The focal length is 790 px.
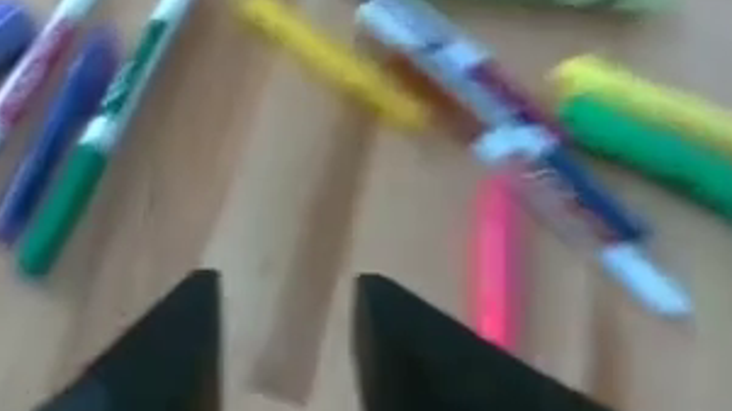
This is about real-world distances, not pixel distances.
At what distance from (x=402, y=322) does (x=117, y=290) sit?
0.548 feet

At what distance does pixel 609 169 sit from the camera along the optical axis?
0.33m

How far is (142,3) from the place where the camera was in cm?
29.1

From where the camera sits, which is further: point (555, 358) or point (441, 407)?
point (555, 358)

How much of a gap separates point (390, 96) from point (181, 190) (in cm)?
8.9

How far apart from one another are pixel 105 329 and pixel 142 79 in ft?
0.29

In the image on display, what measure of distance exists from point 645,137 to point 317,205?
13.3 centimetres

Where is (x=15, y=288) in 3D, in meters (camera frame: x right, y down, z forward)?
(-0.106, 0.025, 0.227)

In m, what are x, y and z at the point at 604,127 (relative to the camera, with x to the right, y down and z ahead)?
(0.089, -0.030, 0.319)

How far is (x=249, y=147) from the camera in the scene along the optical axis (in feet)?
0.91

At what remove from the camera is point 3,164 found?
241mm

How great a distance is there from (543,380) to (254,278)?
0.18m

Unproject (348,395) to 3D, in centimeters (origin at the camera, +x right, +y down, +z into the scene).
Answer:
(-0.6, 5.9, 24.9)

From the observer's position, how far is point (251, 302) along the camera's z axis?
25.1 centimetres

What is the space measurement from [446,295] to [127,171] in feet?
0.38

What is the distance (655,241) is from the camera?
0.32 metres

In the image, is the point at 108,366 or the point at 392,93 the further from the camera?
the point at 392,93

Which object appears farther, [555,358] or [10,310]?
[555,358]

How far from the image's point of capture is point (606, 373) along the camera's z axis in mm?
284

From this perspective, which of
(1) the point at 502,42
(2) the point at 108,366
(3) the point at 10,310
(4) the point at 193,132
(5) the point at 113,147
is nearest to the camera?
(2) the point at 108,366

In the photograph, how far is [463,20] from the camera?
1.117 ft

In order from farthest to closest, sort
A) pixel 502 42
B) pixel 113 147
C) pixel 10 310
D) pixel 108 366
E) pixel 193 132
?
pixel 502 42 > pixel 193 132 > pixel 113 147 > pixel 10 310 > pixel 108 366

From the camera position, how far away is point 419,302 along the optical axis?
0.10 meters
